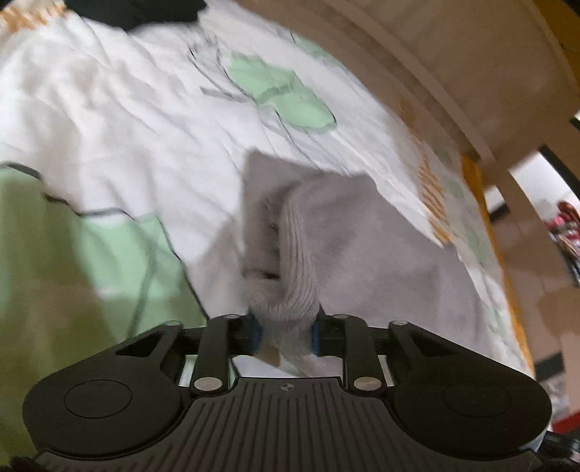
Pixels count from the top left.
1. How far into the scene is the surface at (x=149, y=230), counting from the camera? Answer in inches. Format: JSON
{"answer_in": 6.0}
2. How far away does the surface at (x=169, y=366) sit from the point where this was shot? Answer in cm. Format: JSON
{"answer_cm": 7.1}
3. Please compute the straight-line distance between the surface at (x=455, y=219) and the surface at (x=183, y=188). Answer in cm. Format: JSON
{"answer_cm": 65.7}
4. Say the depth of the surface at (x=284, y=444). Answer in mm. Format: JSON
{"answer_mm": 43}
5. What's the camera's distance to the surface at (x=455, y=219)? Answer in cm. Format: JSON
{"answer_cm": 59.8}
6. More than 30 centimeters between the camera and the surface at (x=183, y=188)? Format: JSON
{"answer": false}
